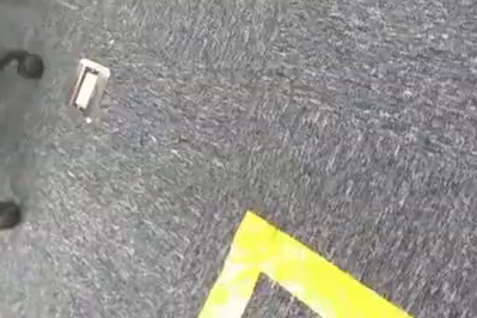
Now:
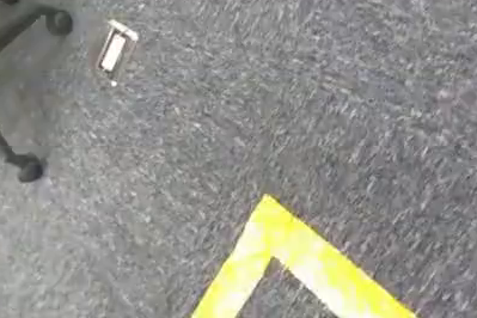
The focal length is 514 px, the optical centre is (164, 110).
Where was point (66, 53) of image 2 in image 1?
[39, 95]
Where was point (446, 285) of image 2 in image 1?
[432, 278]
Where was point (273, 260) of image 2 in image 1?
[261, 275]
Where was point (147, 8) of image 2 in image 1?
[117, 44]
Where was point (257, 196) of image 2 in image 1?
[240, 214]
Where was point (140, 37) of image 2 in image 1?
[112, 72]
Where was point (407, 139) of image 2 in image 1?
[378, 140]
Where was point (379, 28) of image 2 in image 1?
[341, 38]
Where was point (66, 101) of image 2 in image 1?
[41, 143]
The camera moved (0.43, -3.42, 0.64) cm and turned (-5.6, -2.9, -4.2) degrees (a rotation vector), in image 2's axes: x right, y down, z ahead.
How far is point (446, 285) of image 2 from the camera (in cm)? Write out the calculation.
Match in image 1: (432, 278)
Lens distortion: small
With the camera's turn undone = (432, 278) rotated by (5.6, 2.9, 4.2) degrees = (446, 248)
Shift in y = 248 − 285 = -37 px
Pixels from centre = 248 − 110 = 138 px
Depth = (focal length × move down − pixels from centre × move ahead) / shift = (514 × (-3.42) − 138 × 0.64) / (-37) = (-1757.88 − 88.32) / (-37) = -1846.2 / (-37) = 49.9 cm
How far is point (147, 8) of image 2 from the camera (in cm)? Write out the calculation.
Match in image 1: (117, 44)
Lens distortion: small
With the camera's turn undone = (117, 44) rotated by (5.6, 2.9, 4.2) degrees = (149, -10)
Shift in y = -10 − 8 = -18 px
Pixels from centre = -10 − 110 = -120 px
Depth = (focal length × move down − pixels from centre × move ahead) / shift = (514 × (-3.42) − (-120) × 0.64) / (-18) = (-1757.88 − (-76.8)) / (-18) = -1681.08 / (-18) = 93.4 cm
